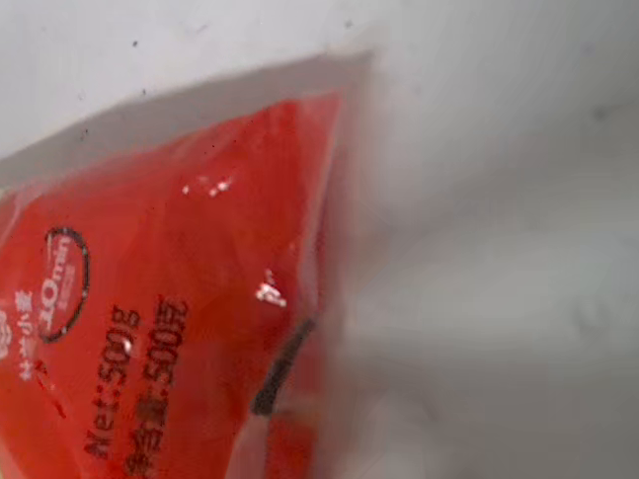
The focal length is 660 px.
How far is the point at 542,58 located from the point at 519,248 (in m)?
0.022

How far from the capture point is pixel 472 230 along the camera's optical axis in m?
0.102

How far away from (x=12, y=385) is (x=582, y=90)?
4.23 inches

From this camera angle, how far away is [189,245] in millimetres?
108

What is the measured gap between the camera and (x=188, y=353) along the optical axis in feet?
0.352

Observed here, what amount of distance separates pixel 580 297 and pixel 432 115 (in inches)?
1.20

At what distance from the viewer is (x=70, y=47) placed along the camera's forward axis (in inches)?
6.60

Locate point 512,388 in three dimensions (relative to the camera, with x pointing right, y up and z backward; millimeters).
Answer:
(25, -20, -100)

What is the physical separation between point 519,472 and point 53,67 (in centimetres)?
14.4

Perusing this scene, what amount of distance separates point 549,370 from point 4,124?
17.0 centimetres

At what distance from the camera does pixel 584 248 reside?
0.307 ft

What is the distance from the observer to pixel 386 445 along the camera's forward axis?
11.4cm

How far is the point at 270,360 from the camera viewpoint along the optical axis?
0.356 ft

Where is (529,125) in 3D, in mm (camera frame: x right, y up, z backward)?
(24, 13, -96)

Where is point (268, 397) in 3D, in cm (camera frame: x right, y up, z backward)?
(-0.9, -2.4, -10.8)

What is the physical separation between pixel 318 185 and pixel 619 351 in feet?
0.144

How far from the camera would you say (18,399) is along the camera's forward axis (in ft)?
0.409

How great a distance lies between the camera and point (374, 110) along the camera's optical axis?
4.37 inches
